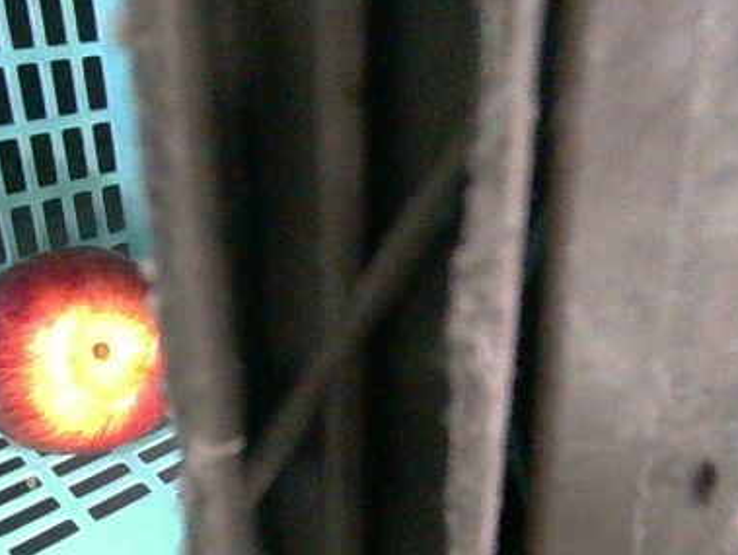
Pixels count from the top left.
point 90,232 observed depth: 31 cm
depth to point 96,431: 27 cm
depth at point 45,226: 29 cm
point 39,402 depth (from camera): 26 cm
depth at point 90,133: 30 cm
